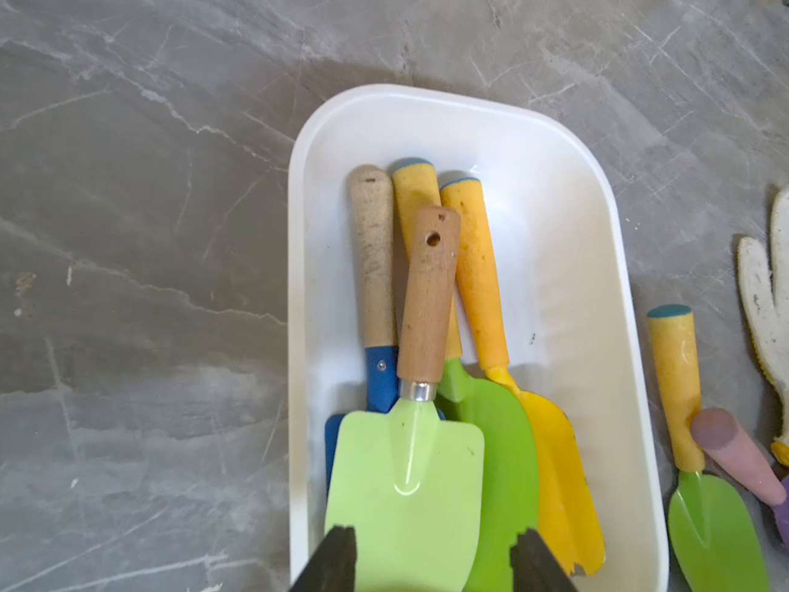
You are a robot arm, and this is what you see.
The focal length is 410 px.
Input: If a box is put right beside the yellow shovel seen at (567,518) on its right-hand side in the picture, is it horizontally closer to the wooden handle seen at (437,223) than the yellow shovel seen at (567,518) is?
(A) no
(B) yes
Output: A
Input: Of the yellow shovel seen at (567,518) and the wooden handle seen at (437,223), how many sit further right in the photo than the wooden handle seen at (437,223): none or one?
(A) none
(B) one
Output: B
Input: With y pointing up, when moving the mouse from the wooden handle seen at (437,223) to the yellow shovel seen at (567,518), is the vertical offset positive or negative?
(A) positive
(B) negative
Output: B
